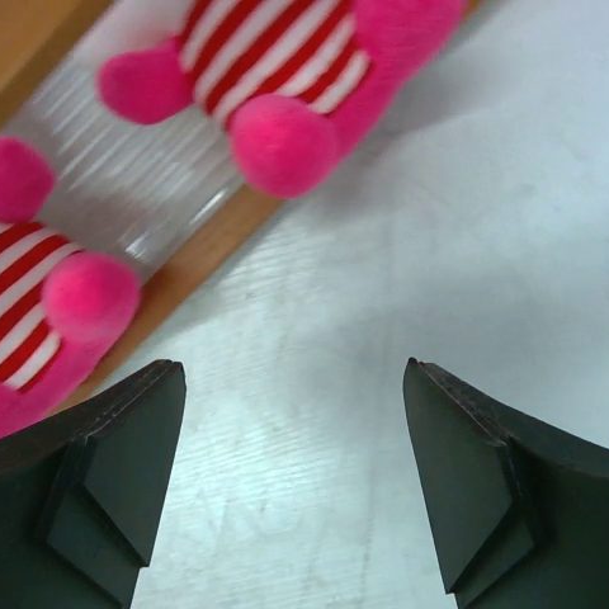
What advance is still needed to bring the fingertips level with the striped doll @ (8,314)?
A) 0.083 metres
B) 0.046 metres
B) 0.046 metres
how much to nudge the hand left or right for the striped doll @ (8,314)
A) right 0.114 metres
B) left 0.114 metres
B) left 0.114 metres
